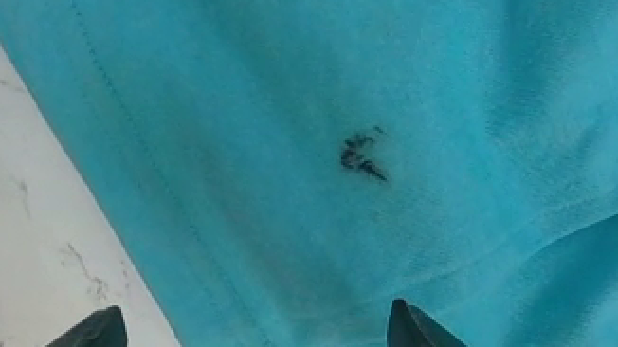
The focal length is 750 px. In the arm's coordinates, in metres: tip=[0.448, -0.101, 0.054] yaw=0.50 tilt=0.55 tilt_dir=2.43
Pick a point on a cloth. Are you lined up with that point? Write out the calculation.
Cloth: pixel (488, 50)
Going straight down, the gripper lands at: (288, 249)
Error right in the image ~ 0.043 m
Error up in the image ~ 0.049 m
Image right, in the arm's axes = (cos(yaw), sin(yaw)) = (cos(0.50), sin(0.50)) = (0.878, 0.479)
Image up, in the arm's axes = (-sin(yaw), cos(yaw)) = (-0.479, 0.878)
Move = error right * image right + error up * image up = 0.043 * (0.878, 0.479) + 0.049 * (-0.479, 0.878) = (0.014, 0.064) m
Target = tip + move = (0.448, -0.101) + (0.014, 0.064) = (0.462, -0.037) m
Length of the move = sqrt(0.014**2 + 0.064**2) = 0.066 m
Lined up (within 0.02 m)? 0.066 >= 0.02, so no
